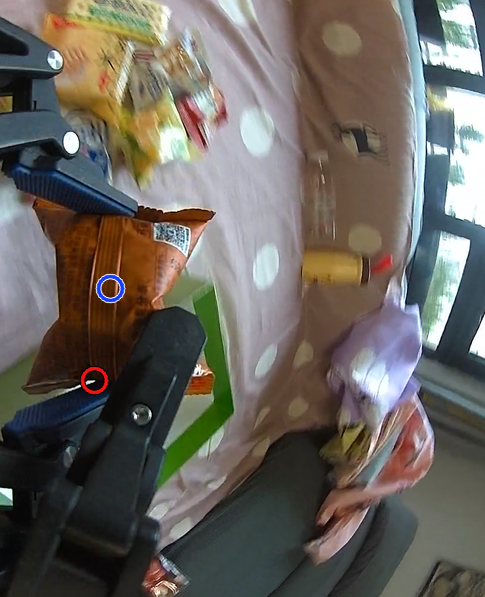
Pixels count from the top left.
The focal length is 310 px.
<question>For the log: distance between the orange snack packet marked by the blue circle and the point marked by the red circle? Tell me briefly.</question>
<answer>Close to 34 mm.</answer>
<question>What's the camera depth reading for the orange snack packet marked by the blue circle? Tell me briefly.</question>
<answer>It's about 91 mm away.</answer>
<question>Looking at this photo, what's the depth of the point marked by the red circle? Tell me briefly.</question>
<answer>About 96 mm.</answer>
